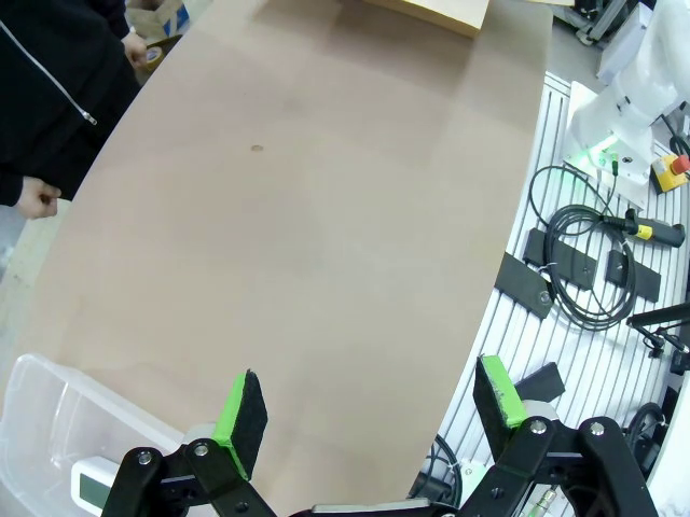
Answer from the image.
1. Is the distance from the camera to the spot at pixel (x=85, y=327) greater than the distance to the spot at pixel (x=210, y=38)?
No
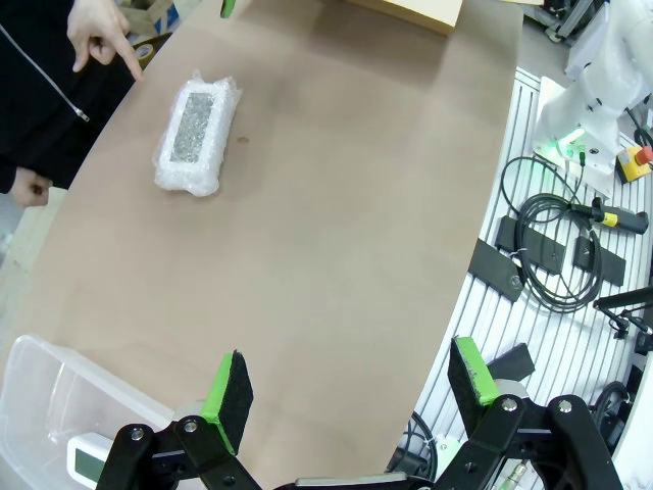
2. Is the distance from the camera to the spot at pixel (x=155, y=115) greater than the distance to the spot at pixel (x=529, y=328)?
No
